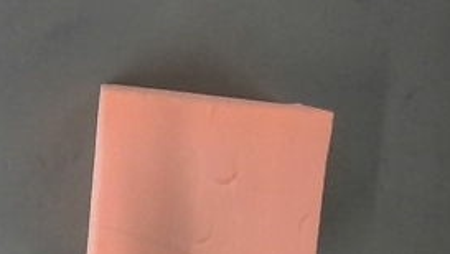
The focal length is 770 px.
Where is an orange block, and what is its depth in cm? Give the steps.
Pixel: (206, 183)
Edge pixels: (91, 211), (317, 232)
Apparent size = √((317 − 91)² + (232 − 211)²) = 227 px
True size ≈ 5.7 cm
Distance from the camera = focal length × true size ÷ apparent size = 770 × 5.7 ÷ 227 = 19.3 cm
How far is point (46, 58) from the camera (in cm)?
24.0
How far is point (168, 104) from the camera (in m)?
0.186
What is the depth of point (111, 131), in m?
0.186
